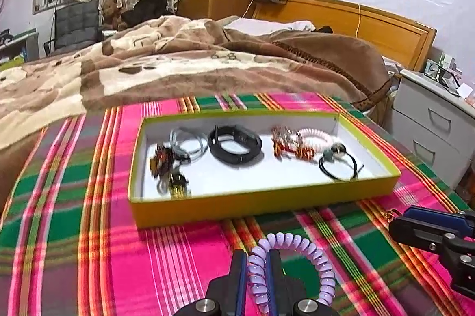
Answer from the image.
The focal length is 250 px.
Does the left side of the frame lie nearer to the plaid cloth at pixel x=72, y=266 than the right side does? yes
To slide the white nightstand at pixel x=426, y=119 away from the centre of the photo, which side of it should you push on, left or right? left
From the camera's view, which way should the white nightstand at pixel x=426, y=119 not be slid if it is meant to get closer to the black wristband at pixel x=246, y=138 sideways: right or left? right
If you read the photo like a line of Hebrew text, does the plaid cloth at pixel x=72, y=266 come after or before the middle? after
